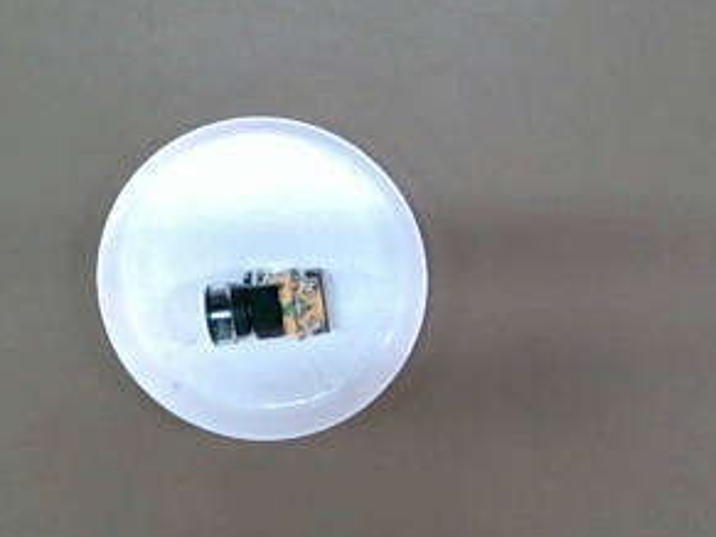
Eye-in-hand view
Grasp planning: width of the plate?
18.6 centimeters
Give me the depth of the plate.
54.1 centimeters
